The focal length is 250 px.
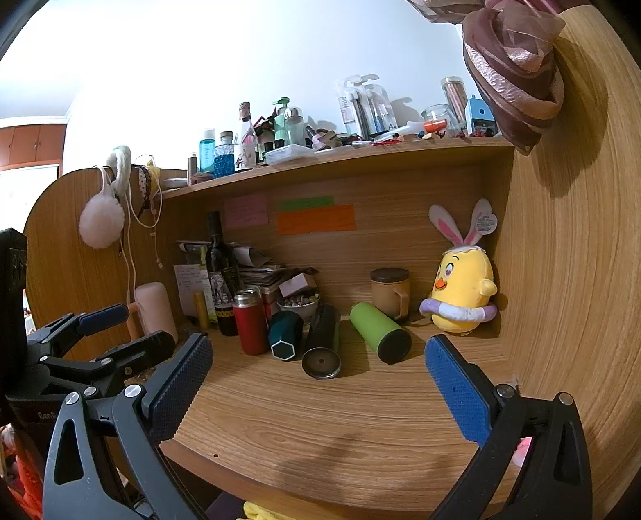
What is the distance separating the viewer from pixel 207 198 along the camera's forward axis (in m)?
0.664

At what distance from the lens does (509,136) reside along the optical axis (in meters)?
0.179

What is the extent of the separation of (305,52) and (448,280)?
719 mm

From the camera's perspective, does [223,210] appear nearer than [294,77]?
No

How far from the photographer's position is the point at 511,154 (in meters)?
0.293

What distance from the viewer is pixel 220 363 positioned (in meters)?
0.440

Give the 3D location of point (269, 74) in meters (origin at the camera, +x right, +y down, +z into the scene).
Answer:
(-0.150, -0.559, 0.597)

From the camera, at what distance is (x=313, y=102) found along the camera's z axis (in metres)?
0.583

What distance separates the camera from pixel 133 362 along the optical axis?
0.330 feet

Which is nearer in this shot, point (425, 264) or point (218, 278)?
point (218, 278)

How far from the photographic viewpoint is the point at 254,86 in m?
0.618

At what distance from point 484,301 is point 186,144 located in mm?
977

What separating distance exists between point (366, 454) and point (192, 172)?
2.072ft

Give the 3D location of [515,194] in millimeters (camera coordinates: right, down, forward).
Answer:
(318, -109, 311)

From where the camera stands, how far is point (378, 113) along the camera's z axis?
1.625 ft

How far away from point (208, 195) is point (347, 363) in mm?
524

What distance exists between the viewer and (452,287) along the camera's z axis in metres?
0.426

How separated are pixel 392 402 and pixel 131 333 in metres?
0.526

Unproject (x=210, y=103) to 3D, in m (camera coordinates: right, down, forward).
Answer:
(-0.369, -0.531, 0.672)

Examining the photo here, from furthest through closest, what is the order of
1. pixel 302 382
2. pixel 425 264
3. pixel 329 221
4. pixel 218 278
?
pixel 329 221, pixel 425 264, pixel 218 278, pixel 302 382

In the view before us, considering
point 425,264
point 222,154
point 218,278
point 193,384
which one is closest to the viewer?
point 193,384

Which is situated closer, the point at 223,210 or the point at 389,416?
the point at 389,416

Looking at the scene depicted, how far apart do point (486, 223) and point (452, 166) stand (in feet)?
0.511
